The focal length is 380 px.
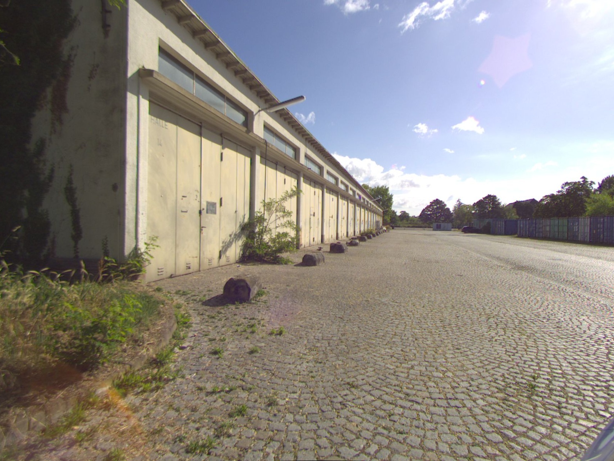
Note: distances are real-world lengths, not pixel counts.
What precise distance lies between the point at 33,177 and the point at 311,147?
14.8 metres

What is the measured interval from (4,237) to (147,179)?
9.28ft

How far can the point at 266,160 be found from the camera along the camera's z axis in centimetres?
1438

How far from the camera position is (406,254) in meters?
17.8

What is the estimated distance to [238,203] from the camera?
11894 mm

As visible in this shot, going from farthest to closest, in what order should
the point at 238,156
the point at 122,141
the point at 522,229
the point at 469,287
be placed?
the point at 522,229
the point at 238,156
the point at 469,287
the point at 122,141

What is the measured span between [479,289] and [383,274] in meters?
2.57

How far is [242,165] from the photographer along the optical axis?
12.2m

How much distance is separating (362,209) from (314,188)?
2900 centimetres

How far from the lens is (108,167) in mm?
7003

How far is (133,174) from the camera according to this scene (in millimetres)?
7116

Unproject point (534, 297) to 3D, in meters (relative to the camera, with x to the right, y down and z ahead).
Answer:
(4.73, 1.34, 7.73)

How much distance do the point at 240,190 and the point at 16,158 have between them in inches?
228

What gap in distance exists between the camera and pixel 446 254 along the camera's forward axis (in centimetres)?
1932

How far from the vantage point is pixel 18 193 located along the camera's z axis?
7.44m

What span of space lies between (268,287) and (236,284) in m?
1.15

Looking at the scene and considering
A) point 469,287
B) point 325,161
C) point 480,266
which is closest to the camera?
point 469,287

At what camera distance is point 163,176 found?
8.23 meters

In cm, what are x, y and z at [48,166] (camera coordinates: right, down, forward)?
(-480, -115, 729)

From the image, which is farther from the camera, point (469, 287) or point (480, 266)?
point (480, 266)

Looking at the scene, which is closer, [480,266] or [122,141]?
[122,141]

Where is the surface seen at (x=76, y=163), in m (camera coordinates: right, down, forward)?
(-4.22, -1.17, 7.14)
